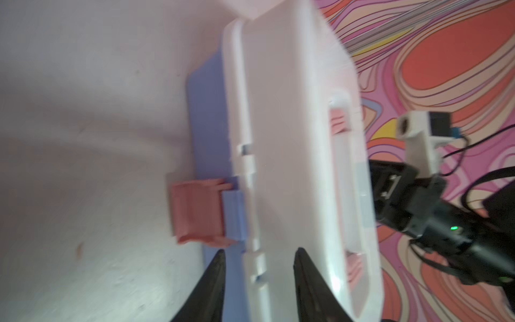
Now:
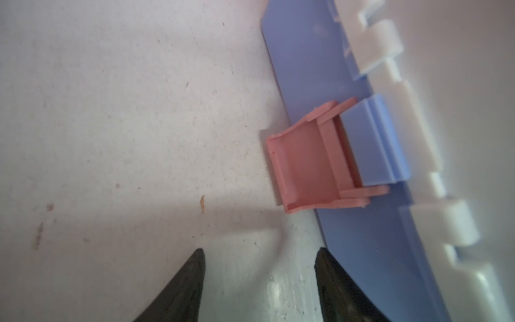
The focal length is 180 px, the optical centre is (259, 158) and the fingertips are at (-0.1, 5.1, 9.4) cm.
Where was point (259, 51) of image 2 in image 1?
[178, 103]
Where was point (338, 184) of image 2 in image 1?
[214, 232]
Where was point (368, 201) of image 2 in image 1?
[227, 246]
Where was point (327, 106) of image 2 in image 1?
[216, 182]
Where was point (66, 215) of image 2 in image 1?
out of view
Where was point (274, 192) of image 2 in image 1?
[170, 225]
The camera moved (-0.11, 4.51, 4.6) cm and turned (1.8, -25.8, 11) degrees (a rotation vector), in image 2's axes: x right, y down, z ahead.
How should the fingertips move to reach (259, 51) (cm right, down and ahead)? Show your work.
Same point in image 1: (178, 103)
Lens distortion: small
With the camera's turn undone = (178, 103) rotated by (-1.8, 25.8, -11) degrees = (256, 122)
Parallax in y = 122 − 51 = 71 px
Pixels from centre = 122 − 158 = -36 px
Depth = (focal length × move down − pixels from centre × move ahead) / parallax = (180 × 4.51 − (-36) × 4.6) / 71 = (811.8 − (-165.6)) / 71 = 977.4 / 71 = 13.8 cm
Right of the camera ≈ -0.1 cm
Down from the camera ≈ -7.6 cm
From the fingertips = (right, down, depth) − fingertips = (-0.1, -7.6, 13.8) − (-0.1, 5.1, 9.4) = (0.0, -12.7, 4.4) cm
If I closed now, would that point be between the fingertips? no
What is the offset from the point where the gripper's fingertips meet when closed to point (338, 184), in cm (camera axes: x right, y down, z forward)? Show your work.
Same point in image 1: (214, 232)
Lens distortion: small, but non-square pixels can throw off triangulation
Estimated depth ≈ 9.1 cm
Right of the camera = (x − centre x) × depth / focal length = (338 − 259) × 9.1 / 180 = 4.0 cm
Down from the camera = (y − centre y) × depth / focal length = (184 − 158) × 9.1 / 180 = 1.3 cm
From the fingertips = (right, down, depth) − fingertips = (4.0, 1.3, 9.1) − (-0.1, 5.1, 9.4) = (4.1, -3.8, -0.3) cm
If I closed now, would that point be between the fingertips? no
